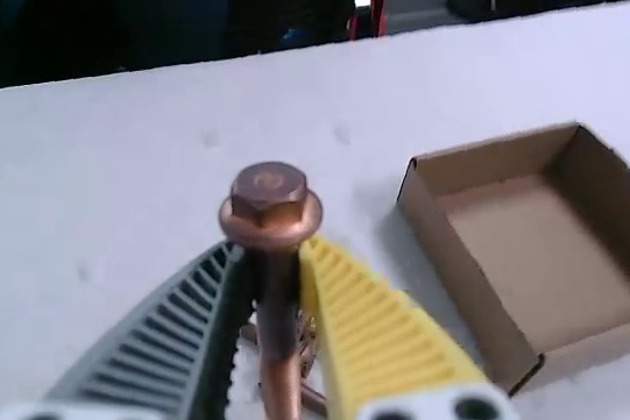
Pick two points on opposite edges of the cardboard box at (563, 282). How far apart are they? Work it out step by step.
Actual size ≈ 15.8 cm
Edge pixels: (504, 139), (597, 364)
Apparent size = sqrt((597 - 504)^2 + (364 - 139)^2) = 243 px
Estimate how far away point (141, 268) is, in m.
0.348
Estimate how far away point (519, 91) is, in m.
0.520
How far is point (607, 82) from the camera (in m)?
0.543
